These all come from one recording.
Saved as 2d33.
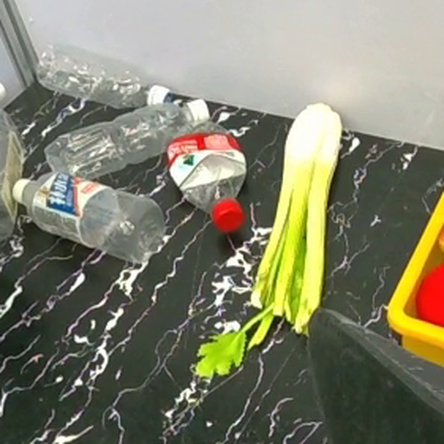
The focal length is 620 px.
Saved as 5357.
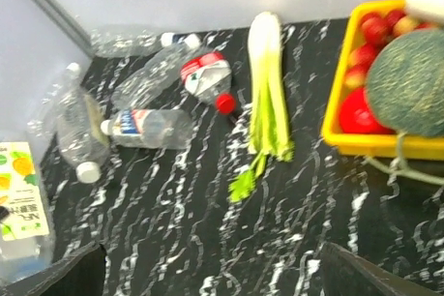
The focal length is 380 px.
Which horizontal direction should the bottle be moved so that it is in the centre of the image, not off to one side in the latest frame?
right
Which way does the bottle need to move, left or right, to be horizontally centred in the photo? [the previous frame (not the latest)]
right
